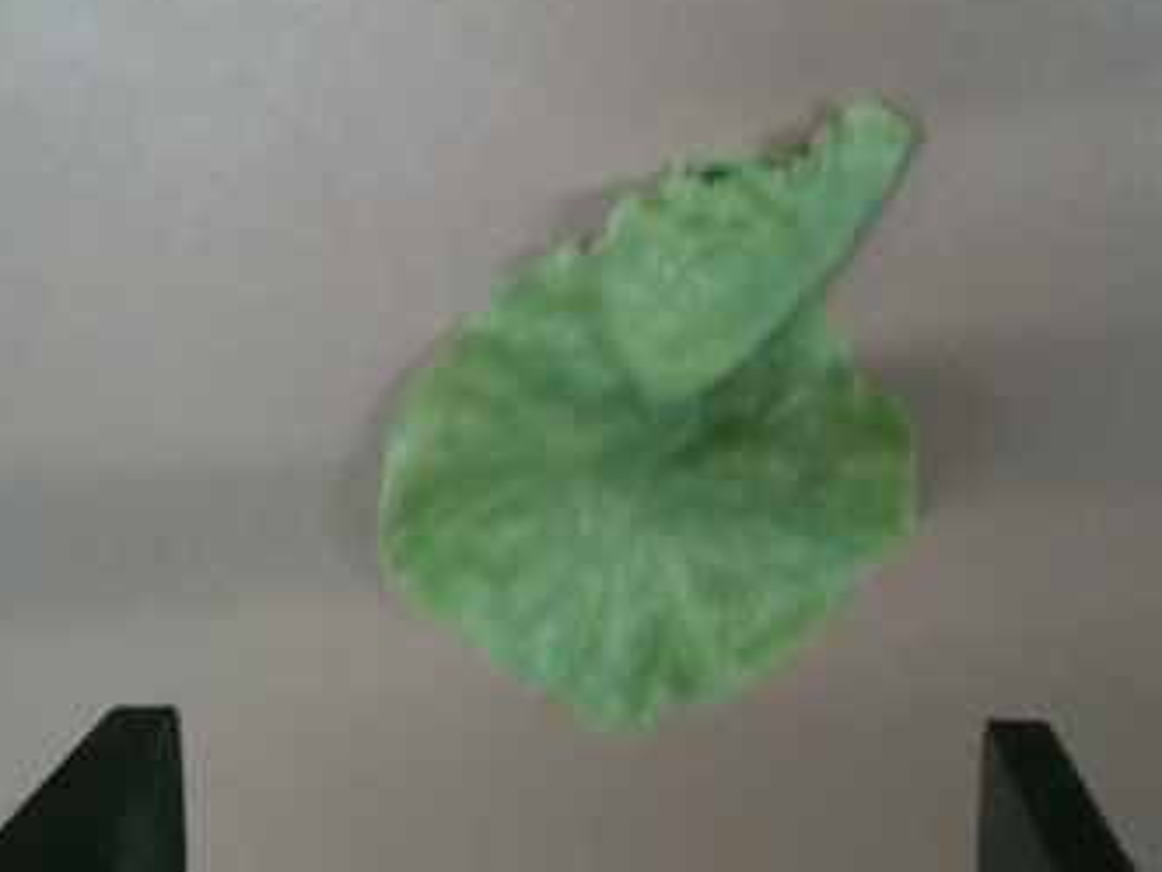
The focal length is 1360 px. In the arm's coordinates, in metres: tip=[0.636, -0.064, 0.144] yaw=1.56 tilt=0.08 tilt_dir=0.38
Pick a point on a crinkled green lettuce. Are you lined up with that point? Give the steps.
Crinkled green lettuce: at (645, 467)
Going straight down, the gripper lands at: (603, 468)
Error right in the picture ≈ 0.009 m
Error up in the picture ≈ 0.000 m
Picture right, in the arm's axes = (cos(yaw), sin(yaw)) = (cos(1.56), sin(1.56)) = (0.011, 1.000)
Picture up, in the arm's axes = (-sin(yaw), cos(yaw)) = (-1.000, 0.011)
Move = error right * picture right + error up * picture up = 0.009 * (0.011, 1.000) + 0.000 * (-1.000, 0.011) = (0.000, 0.009) m
New position = tip + move = (0.636, -0.064) + (0.000, 0.009) = (0.636, -0.055) m
Length of the move = sqrt(0.000^2 + 0.009^2) = 0.009 m
Lined up (within 0.02 m)? 0.009 < 0.02, so yes
